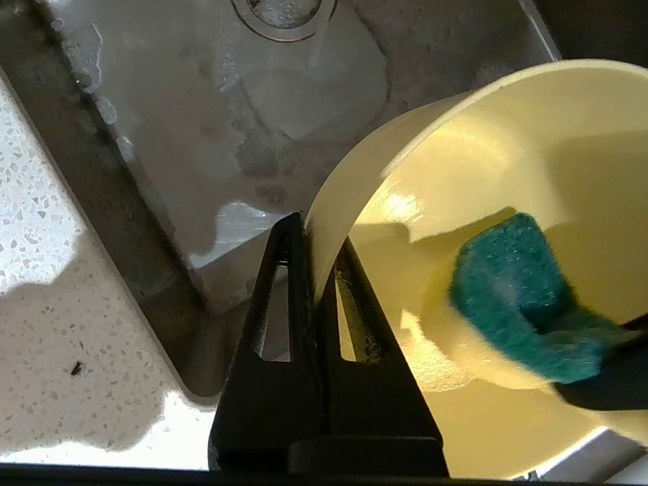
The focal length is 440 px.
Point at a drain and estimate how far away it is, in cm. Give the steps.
Position in the image: (285, 21)
Opposite edges: (241, 21), (327, 21)
Size in pixels = 327 − 241 = 86 px
Actual size ≈ 9.4 cm
Distance = focal length × actual size / size in pixels = 440 × 9.4 / 86 = 48.1 cm
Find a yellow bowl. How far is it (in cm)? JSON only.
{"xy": [558, 146], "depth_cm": 14.0}
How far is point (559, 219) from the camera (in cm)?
15.3
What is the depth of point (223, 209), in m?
0.457
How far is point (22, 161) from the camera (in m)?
0.231
